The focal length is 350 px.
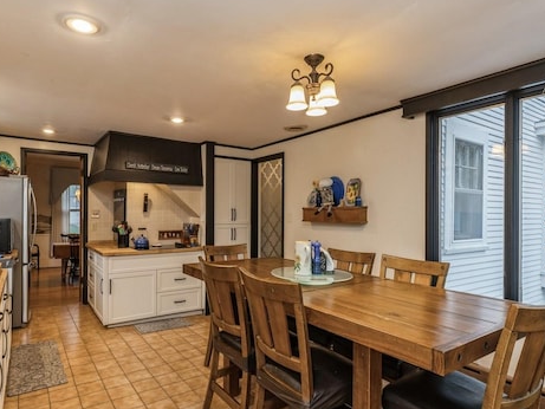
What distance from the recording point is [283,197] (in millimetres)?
4795

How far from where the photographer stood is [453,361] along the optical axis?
47.7 inches

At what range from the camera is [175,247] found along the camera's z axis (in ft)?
14.9

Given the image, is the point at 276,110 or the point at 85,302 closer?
the point at 276,110

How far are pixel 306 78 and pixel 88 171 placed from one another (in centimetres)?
381

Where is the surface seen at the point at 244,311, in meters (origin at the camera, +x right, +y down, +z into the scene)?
(-0.16, 0.59, 1.93)

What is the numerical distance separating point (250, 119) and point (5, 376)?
9.88 ft

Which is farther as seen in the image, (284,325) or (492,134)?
(492,134)

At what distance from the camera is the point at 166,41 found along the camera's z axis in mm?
2068

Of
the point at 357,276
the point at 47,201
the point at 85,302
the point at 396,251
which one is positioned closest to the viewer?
the point at 357,276

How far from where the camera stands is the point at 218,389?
7.21 ft

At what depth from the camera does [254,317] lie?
1.79 meters

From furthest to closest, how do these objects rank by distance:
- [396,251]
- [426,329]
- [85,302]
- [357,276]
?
[85,302] > [396,251] > [357,276] > [426,329]

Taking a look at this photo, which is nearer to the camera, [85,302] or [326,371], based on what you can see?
[326,371]

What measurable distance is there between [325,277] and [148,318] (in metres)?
2.73

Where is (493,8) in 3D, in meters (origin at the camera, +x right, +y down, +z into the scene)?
(1.08, -0.96, 1.85)

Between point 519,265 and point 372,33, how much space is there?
1981mm

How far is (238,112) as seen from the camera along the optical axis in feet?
11.6

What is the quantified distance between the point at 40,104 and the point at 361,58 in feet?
9.28

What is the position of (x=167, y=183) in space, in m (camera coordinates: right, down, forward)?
(-1.38, -0.27, 4.52)

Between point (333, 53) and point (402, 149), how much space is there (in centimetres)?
141

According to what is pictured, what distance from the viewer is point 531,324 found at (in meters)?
1.25

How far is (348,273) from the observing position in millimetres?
2579
